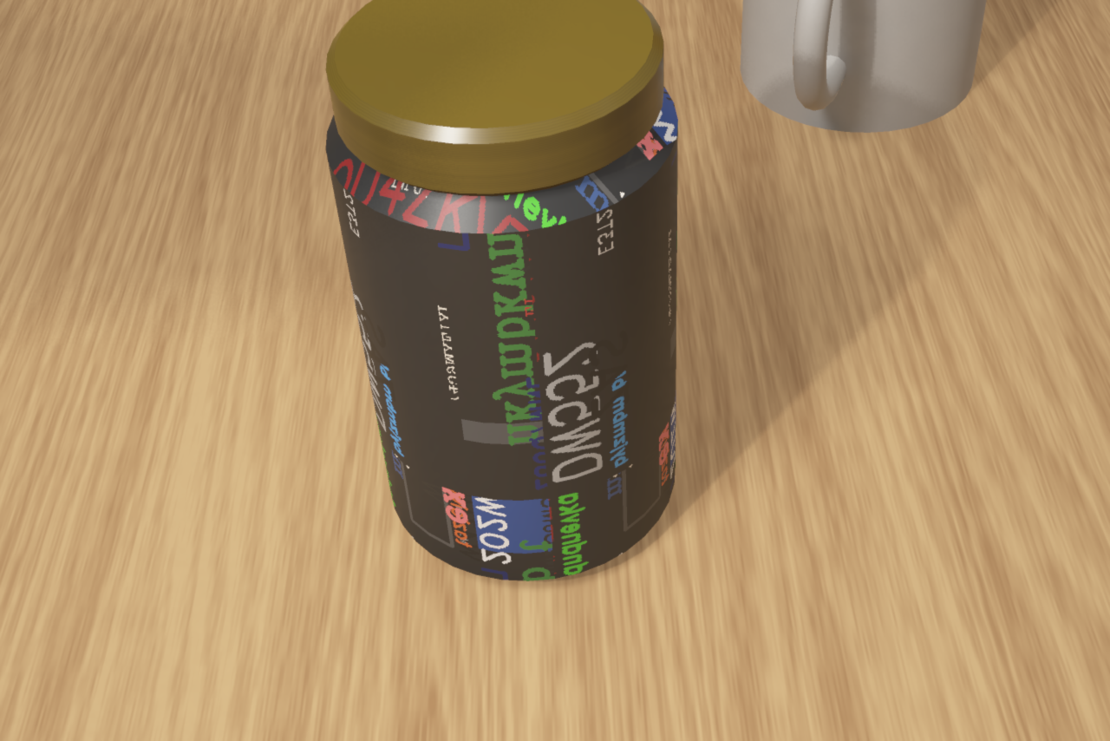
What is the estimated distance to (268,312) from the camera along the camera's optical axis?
42.7 cm

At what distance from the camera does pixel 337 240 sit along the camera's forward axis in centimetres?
45.1

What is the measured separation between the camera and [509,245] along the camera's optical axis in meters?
0.27

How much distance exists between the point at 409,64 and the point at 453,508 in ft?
0.34

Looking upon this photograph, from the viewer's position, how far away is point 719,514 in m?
0.36

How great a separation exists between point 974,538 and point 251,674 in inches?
6.85

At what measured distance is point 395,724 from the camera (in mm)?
321

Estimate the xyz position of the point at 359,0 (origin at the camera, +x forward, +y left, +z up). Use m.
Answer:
(0.562, 0.076, 0.143)

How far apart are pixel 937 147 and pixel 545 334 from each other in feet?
0.75

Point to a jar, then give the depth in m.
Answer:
(513, 271), 0.278 m

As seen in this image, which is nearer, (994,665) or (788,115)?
(994,665)

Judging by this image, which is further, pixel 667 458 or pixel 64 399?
pixel 64 399

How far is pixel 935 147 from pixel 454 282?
244mm

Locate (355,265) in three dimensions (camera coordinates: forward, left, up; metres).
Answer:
(0.299, 0.041, 0.022)

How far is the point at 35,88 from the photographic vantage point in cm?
52.6

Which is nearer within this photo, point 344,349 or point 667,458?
point 667,458

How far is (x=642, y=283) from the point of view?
0.30m

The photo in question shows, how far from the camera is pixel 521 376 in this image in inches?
11.67
